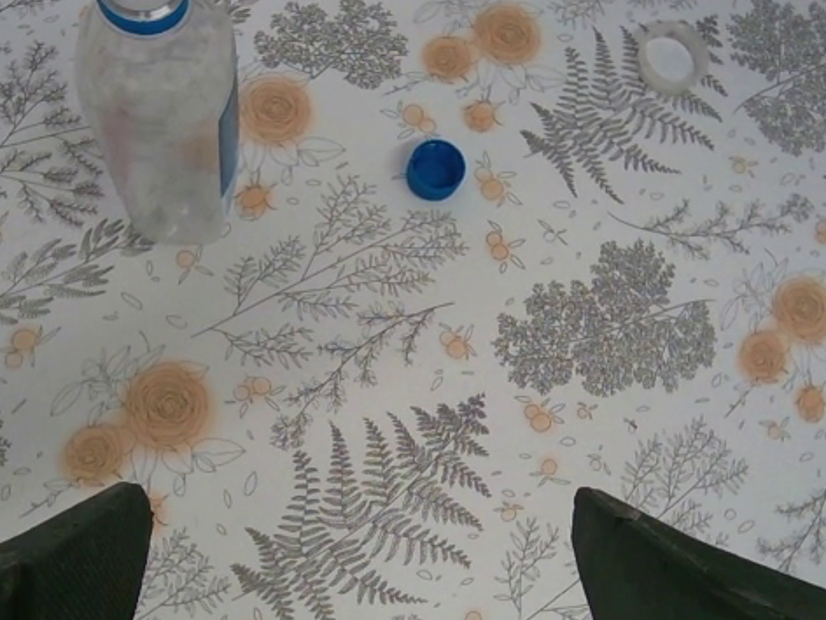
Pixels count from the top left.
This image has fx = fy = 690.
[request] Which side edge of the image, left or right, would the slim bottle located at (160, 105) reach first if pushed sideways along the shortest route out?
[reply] Left
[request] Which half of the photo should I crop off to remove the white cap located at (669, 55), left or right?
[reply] Right
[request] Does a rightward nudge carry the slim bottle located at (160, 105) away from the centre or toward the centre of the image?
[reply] Toward the centre
